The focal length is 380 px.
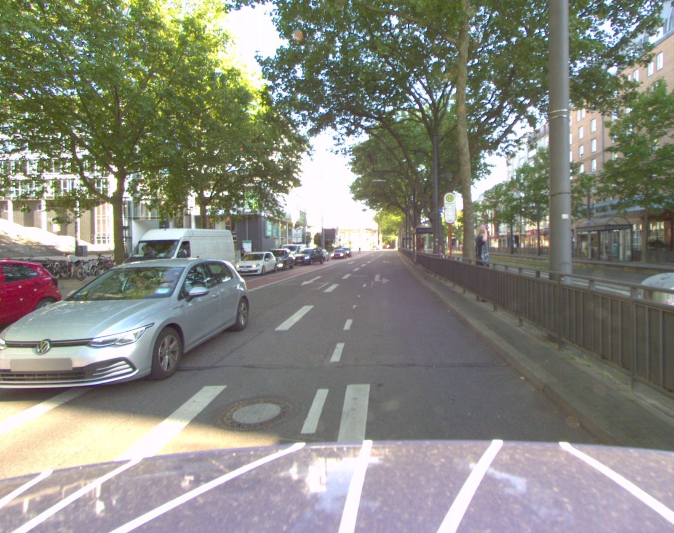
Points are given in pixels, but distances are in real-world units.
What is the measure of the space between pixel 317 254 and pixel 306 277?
49.0 ft

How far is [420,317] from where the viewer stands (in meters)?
8.70

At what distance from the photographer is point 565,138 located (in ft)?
15.6

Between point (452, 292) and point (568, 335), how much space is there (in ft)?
21.8

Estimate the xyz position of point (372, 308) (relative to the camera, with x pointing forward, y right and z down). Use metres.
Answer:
(10.24, 0.97, 1.12)

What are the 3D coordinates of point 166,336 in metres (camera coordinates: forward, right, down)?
(5.03, -2.11, 0.87)

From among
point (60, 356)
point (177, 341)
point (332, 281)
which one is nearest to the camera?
point (60, 356)

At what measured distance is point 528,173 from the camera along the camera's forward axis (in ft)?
144

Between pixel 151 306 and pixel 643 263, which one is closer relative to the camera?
pixel 151 306

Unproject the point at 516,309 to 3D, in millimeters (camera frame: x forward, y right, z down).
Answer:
(6234, 3014, 726)

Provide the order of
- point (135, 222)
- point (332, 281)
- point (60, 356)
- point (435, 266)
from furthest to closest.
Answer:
1. point (135, 222)
2. point (332, 281)
3. point (435, 266)
4. point (60, 356)

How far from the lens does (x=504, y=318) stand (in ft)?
22.2

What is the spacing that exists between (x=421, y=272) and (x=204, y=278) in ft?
51.6

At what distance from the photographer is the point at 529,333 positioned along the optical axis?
566 centimetres

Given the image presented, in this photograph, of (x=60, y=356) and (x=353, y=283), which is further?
(x=353, y=283)

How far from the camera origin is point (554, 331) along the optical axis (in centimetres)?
483

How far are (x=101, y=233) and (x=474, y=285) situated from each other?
72592mm

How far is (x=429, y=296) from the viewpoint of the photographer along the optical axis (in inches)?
471

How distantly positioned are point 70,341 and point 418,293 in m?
10.1

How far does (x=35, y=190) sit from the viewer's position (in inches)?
973

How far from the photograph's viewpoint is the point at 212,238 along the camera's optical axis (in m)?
17.4

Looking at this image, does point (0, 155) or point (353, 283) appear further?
point (0, 155)

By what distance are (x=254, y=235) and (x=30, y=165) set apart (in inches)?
1456
